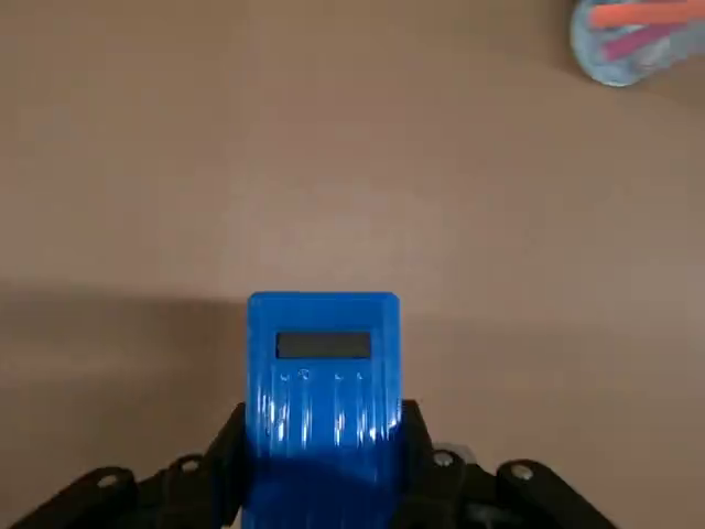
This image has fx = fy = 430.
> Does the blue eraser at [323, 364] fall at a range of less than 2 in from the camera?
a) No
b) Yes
a)
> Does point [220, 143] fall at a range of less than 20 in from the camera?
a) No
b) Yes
b)
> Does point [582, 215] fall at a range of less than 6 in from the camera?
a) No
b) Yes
a)
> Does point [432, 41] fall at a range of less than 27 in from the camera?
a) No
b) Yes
b)
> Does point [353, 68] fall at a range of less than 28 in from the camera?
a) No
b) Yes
b)
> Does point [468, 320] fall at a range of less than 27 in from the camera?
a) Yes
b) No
a)
